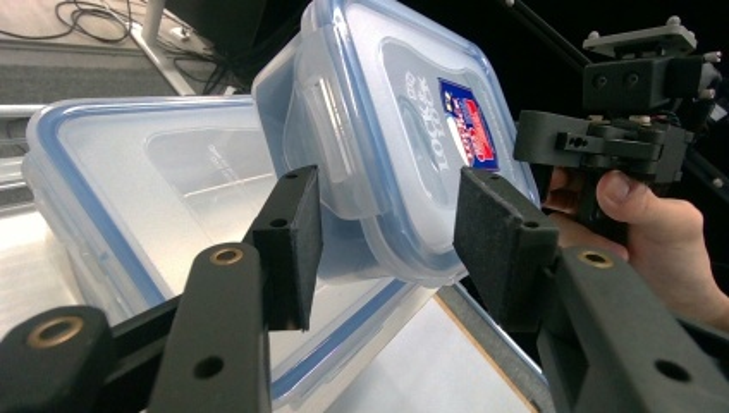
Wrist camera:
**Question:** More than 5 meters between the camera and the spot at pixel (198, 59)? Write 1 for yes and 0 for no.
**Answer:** 0

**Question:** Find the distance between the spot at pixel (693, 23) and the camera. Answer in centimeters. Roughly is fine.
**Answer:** 91 centimeters

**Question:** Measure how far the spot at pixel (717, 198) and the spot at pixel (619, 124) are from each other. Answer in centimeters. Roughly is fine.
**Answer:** 113 centimeters

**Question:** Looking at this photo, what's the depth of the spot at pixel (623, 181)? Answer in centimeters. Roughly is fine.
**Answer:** 19 centimeters

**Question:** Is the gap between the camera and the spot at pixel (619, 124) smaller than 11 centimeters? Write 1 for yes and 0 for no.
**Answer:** 0

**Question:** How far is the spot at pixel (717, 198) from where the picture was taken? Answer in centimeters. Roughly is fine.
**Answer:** 101 centimeters

